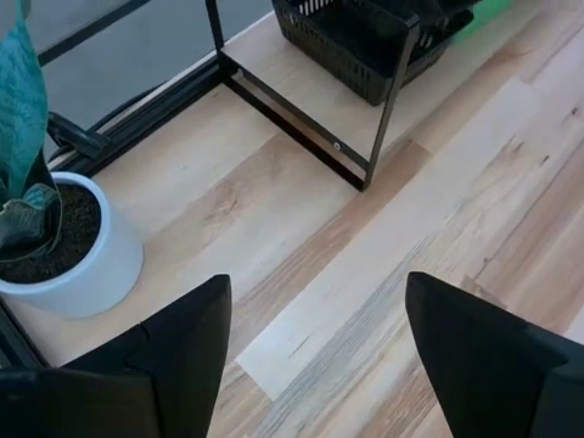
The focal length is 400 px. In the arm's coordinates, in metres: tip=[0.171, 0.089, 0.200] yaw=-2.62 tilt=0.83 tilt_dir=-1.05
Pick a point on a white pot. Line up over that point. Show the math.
White pot: pixel (79, 293)
Where the gripper would land: (294, 379)
Error right in the image ≈ -0.157 m
Error up in the image ≈ 0.052 m
Image right, in the arm's axes = (cos(yaw), sin(yaw)) = (cos(-2.62), sin(-2.62)) = (-0.867, -0.498)
Image up, in the arm's axes = (-sin(yaw), cos(yaw)) = (0.498, -0.867)
Move = error right × image right + error up × image up = -0.157 × (-0.867, -0.498) + 0.052 × (0.498, -0.867) = (0.162, 0.033) m
Goal = tip + move = (0.171, 0.089) + (0.162, 0.033) = (0.333, 0.122) m
Distance to move = √(0.162² + 0.033²) = 0.165 m
Lined up before moving (within 0.02 m)? 0.165 ≥ 0.02, so no
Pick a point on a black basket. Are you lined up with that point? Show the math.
Black basket: pixel (347, 32)
Where the gripper would land: (294, 379)
Error right in the image ≈ 0.059 m
Error up in the image ≈ 0.337 m
Image right, in the arm's axes = (cos(yaw), sin(yaw)) = (cos(-2.62), sin(-2.62)) = (-0.867, -0.498)
Image up, in the arm's axes = (-sin(yaw), cos(yaw)) = (0.498, -0.867)
Move = error right × image right + error up × image up = 0.059 × (-0.867, -0.498) + 0.337 × (0.498, -0.867) = (0.117, -0.322) m
Goal = tip + move = (0.171, 0.089) + (0.117, -0.322) = (0.288, -0.233) m
Distance to move = √(0.117² + (-0.322)²) = 0.343 m
Lined up (within 0.02 m)? 0.343 ≥ 0.02, so no
